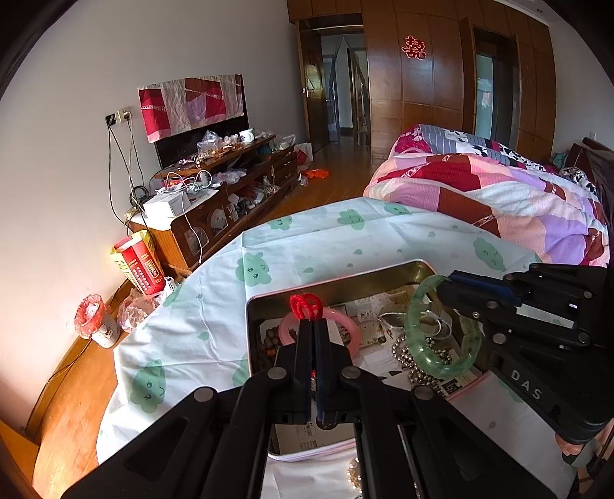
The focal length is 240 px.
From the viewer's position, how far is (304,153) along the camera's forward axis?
2575 millimetres

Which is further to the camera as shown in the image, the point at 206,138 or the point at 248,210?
the point at 248,210

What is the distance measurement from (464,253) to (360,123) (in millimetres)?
4504

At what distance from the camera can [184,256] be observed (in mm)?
1066

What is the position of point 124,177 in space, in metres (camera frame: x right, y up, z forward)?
(-1.040, 0.492, 0.956)

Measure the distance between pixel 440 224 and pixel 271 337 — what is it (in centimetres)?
32.4

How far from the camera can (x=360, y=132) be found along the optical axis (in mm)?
3912

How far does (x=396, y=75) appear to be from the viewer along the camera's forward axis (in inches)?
77.23

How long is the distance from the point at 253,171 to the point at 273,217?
369 mm

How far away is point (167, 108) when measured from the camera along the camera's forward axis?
93.0 cm

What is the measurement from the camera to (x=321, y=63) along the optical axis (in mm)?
2656

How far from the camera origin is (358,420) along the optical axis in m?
0.064

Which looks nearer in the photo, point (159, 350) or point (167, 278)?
point (159, 350)

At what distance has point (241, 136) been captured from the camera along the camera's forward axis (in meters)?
1.339

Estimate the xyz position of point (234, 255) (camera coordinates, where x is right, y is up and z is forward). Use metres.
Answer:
(-0.109, 0.014, 0.333)

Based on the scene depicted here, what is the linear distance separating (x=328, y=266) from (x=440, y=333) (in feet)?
0.539

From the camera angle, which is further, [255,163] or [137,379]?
[255,163]

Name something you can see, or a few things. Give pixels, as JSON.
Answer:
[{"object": "green bangle", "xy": [441, 330]}, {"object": "metal bead chain", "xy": [408, 355]}, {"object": "red knotted cord", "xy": [305, 305]}]
